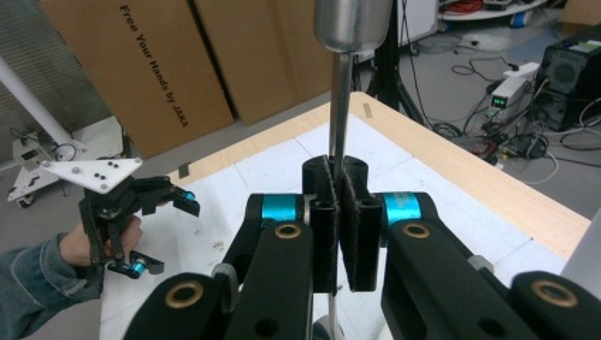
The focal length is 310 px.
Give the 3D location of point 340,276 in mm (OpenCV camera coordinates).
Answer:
(48, 129, 369)

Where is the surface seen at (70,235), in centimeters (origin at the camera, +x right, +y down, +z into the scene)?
(-29.7, 8.6, 39.3)

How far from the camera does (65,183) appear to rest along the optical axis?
1.966 m

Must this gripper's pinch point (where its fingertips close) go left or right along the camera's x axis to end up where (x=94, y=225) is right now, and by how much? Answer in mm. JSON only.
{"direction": "left", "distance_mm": 245}

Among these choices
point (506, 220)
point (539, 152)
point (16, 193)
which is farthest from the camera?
point (16, 193)

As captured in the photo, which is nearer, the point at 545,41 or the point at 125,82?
the point at 125,82

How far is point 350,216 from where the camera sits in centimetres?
8.5

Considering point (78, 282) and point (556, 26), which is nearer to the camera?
point (78, 282)

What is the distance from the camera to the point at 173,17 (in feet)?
5.383

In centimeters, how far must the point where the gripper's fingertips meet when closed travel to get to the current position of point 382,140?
46.3

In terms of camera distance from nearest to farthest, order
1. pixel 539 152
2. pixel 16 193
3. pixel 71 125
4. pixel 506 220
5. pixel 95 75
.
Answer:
pixel 506 220
pixel 539 152
pixel 95 75
pixel 16 193
pixel 71 125

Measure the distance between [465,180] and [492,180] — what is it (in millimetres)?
36

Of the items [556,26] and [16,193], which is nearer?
[16,193]

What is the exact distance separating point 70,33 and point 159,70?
0.418 metres

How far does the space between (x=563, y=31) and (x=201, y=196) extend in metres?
2.721

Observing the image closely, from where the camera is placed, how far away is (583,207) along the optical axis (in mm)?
1098

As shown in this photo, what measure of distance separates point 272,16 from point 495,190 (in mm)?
1655

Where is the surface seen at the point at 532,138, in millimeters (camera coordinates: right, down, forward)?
(1023, -137, 1352)

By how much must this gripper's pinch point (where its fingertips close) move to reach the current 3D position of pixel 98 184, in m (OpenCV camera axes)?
(-0.228, 0.010, 0.219)

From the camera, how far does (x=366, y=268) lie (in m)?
0.085

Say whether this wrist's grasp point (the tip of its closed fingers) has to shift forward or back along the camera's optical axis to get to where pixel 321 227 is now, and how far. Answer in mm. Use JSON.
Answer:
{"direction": "back", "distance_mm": 31}

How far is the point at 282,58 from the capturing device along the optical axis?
75.27 inches

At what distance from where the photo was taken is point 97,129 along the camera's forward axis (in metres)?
2.323

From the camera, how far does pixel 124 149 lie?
205.9cm

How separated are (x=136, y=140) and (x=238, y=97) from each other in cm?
67.8

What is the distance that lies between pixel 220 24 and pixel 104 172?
5.078 ft

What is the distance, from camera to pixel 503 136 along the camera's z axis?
4.714 ft
